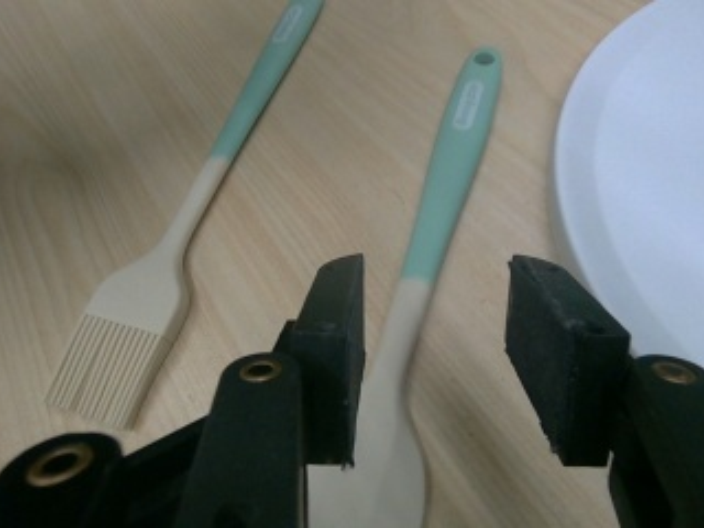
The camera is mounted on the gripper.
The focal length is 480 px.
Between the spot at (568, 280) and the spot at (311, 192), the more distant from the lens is the spot at (311, 192).
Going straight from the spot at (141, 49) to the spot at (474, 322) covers 0.198 m.
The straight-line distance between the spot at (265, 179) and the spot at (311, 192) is 0.020 m.
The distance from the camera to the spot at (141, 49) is 0.230 m.
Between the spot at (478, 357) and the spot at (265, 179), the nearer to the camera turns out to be the spot at (478, 357).
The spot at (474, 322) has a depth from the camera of 0.144 m.
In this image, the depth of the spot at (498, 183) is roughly 0.164 m.
